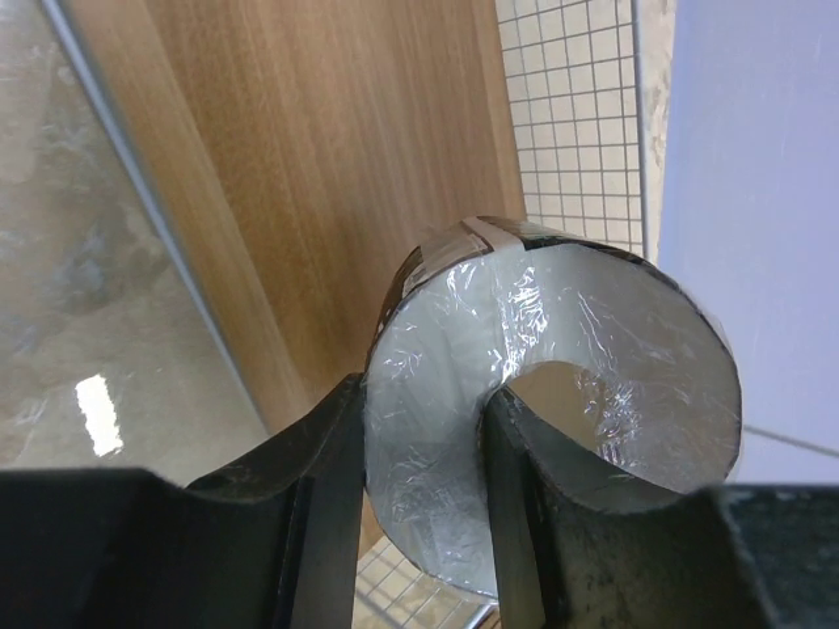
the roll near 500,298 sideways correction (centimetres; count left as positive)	-1.8
